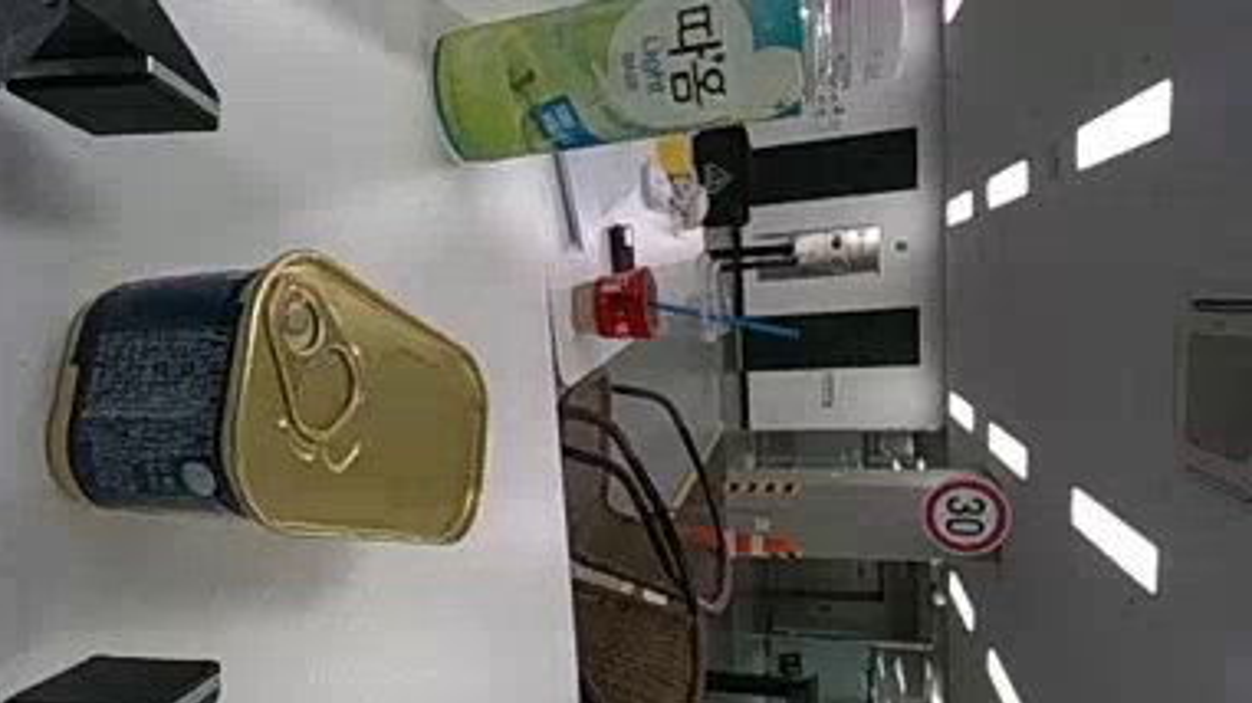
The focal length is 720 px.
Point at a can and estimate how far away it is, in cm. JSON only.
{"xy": [267, 402], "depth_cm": 13.2}
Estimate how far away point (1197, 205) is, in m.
3.215
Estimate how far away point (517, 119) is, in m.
0.292
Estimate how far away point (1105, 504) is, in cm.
413.9
